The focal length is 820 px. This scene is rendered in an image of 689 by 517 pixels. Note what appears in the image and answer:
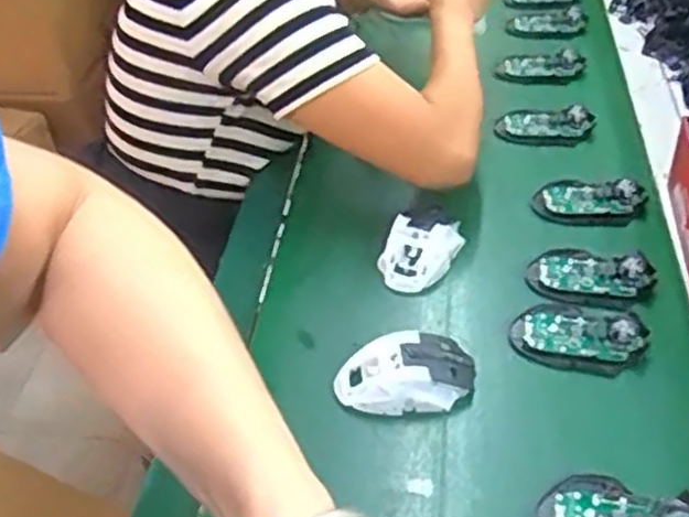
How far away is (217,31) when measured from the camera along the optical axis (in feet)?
2.735

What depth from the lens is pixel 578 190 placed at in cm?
87.4

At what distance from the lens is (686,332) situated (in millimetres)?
721

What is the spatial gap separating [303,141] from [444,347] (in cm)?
37.6

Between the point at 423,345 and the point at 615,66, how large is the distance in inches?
23.60

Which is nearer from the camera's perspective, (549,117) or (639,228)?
(639,228)

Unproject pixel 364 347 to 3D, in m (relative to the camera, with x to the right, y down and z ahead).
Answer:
(0.017, 0.077, 0.699)

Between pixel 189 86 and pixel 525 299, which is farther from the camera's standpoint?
pixel 189 86

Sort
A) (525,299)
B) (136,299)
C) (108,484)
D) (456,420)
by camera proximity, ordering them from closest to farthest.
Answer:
(136,299), (456,420), (525,299), (108,484)

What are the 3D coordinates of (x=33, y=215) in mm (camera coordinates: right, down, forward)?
(-132, -18, 350)

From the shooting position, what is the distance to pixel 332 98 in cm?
83.2

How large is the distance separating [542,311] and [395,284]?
0.465 feet

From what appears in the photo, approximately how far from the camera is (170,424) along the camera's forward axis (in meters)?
0.310

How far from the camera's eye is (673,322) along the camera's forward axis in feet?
2.386

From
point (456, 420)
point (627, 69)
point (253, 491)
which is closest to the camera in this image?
point (253, 491)

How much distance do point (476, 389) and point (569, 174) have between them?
32.4cm

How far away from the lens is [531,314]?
0.743 meters

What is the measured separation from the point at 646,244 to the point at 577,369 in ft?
0.612

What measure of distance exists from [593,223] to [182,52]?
460 mm

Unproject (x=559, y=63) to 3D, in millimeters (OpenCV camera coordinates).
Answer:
(289, -262, 1091)

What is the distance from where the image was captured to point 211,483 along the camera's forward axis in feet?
0.967

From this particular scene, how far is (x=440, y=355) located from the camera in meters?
0.685

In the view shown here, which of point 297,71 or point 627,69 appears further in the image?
point 627,69
